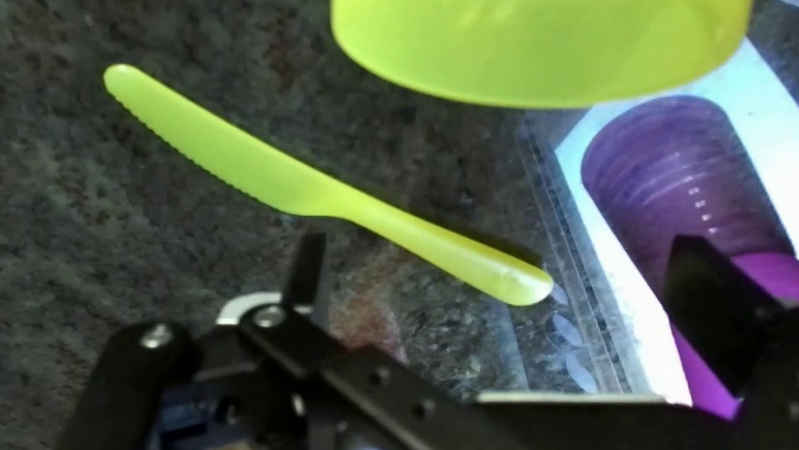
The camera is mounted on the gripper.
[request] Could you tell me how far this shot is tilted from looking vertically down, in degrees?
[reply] 48°.
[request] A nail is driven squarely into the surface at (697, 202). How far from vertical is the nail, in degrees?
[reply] 0°.
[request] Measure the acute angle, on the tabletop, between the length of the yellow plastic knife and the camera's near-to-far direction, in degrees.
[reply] 48°.
